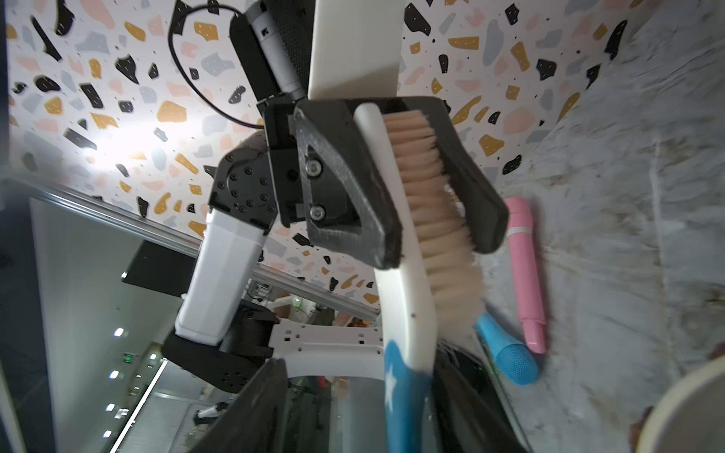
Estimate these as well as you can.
- fingertip distance (the scrub brush at pixel (x=404, y=274)): 0.045 meters
